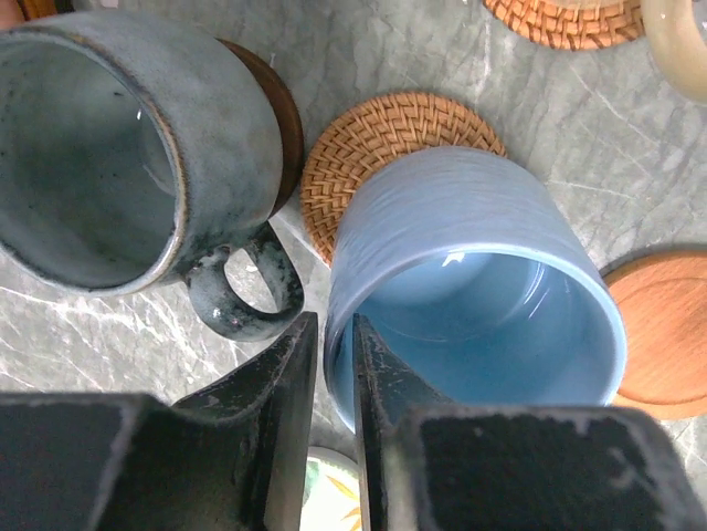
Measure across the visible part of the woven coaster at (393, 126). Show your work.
Real span ≈ 8.7 cm
Opposite edges: (303, 209), (466, 108)
Apparent span = √((466 - 303)² + (209 - 108)²) = 192 px
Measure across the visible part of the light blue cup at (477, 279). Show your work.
Real span ≈ 7.7 cm
Opposite edges: (331, 294), (596, 268)
Apparent span = √((596 - 331)² + (294 - 268)²) = 266 px
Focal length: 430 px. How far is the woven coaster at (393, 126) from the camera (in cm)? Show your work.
Depth = focal length · real span / apparent span = 430 · 8.7 / 192 = 19.5 cm
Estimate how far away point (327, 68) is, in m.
0.190
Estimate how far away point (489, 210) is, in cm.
12.6
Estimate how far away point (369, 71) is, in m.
0.187
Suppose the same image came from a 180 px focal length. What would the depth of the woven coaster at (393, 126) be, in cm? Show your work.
Depth = focal length · real span / apparent span = 180 · 8.7 / 192 = 8.2 cm
